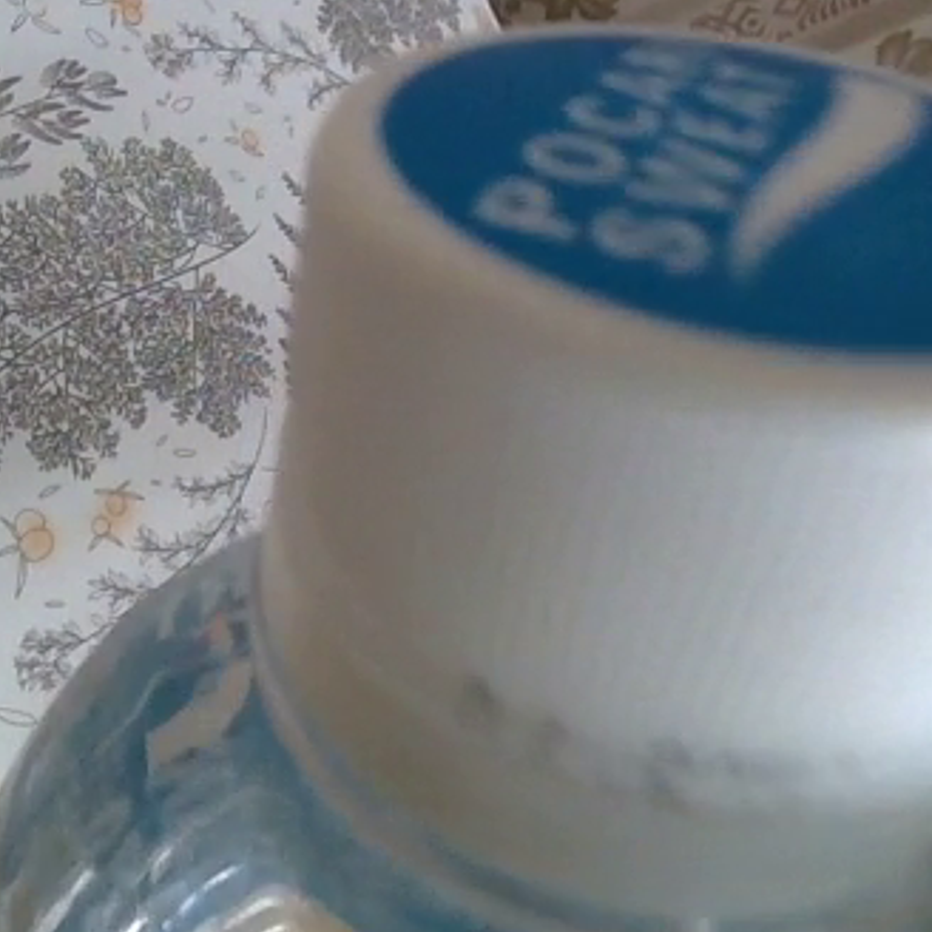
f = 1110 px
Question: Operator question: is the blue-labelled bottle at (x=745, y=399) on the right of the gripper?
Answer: yep

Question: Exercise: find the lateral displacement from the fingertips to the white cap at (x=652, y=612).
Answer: right by 20 millimeters

